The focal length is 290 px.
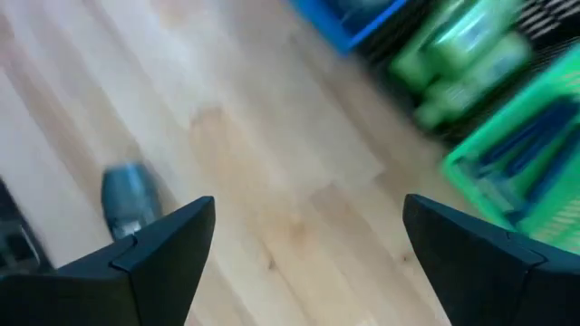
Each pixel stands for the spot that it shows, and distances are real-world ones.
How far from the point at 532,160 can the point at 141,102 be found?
36.1cm

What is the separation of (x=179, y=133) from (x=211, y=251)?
117 millimetres

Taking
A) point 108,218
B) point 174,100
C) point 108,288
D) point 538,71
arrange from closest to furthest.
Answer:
1. point 108,288
2. point 538,71
3. point 108,218
4. point 174,100

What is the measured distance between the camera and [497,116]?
203 millimetres

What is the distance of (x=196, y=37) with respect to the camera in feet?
0.96

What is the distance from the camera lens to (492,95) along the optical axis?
0.23 metres

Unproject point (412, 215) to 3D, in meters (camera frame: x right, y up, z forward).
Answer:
(0.047, -0.020, 0.113)

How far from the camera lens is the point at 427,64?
0.780ft

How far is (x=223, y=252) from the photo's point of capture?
0.27 m

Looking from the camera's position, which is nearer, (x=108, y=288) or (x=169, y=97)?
(x=108, y=288)

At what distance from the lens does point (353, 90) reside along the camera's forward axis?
0.27 meters

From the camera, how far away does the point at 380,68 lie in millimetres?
263

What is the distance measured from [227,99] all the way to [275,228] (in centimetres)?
13.2

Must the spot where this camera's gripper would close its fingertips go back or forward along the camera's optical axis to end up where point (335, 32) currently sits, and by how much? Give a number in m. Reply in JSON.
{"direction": "forward", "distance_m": 0.118}

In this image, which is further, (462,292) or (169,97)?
(169,97)

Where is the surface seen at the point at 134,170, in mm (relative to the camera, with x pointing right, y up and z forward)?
(-130, -6, 246)

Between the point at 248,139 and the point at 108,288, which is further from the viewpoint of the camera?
the point at 248,139

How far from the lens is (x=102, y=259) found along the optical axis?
0.06 m

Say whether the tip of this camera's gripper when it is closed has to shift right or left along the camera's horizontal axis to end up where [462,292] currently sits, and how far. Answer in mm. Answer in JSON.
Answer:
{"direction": "right", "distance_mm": 38}

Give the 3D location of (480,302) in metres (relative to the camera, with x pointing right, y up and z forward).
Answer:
(0.050, -0.036, 0.076)

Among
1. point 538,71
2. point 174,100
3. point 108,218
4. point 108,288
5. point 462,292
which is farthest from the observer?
point 174,100

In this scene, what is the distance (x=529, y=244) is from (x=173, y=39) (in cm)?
31.9

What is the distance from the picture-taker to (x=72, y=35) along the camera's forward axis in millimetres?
306

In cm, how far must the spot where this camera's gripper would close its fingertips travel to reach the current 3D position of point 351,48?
16.2

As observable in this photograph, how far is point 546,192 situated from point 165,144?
34.3 cm

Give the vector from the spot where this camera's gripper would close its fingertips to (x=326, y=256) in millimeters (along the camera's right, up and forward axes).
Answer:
(23, -65, 155)

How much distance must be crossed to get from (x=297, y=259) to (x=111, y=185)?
0.575 ft
